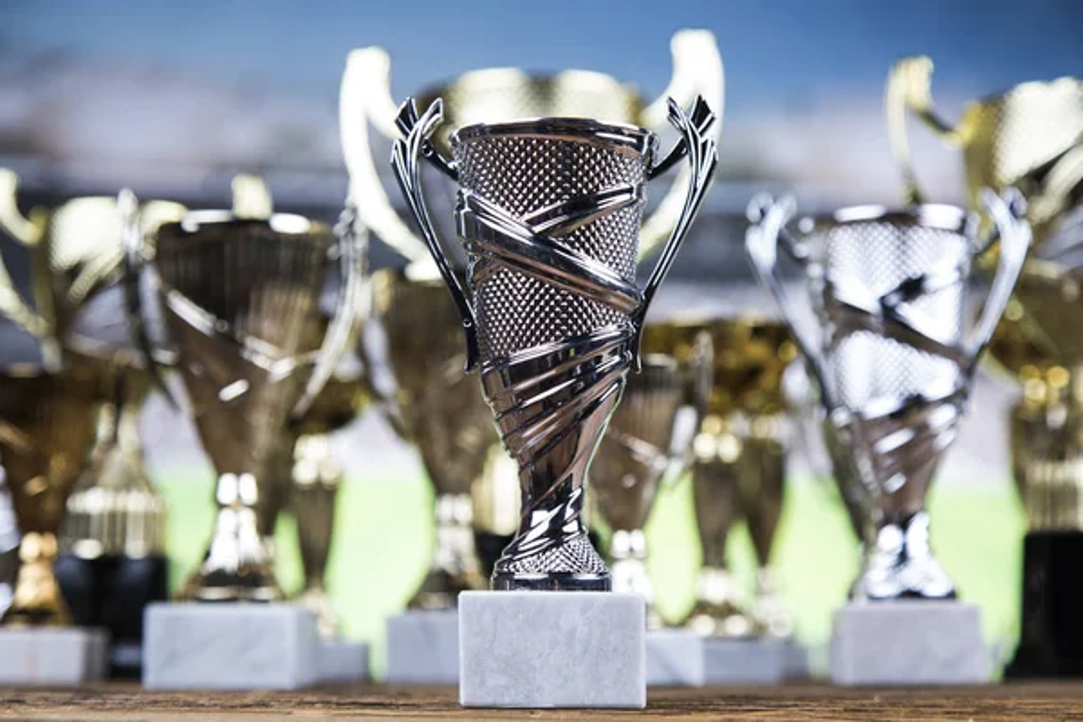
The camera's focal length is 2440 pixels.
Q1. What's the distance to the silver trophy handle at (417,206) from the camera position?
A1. Somewhere near 106.3cm.

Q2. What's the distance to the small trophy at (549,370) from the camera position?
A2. Somewhere near 105.7cm.

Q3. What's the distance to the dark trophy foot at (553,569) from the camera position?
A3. Somewhere near 105.8cm.

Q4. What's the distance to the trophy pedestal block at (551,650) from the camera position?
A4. Somewhere near 103.4cm.

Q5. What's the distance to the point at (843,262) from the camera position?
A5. Somewhere near 130.3cm.

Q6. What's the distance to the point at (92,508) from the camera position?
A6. Somewhere near 154.3cm.

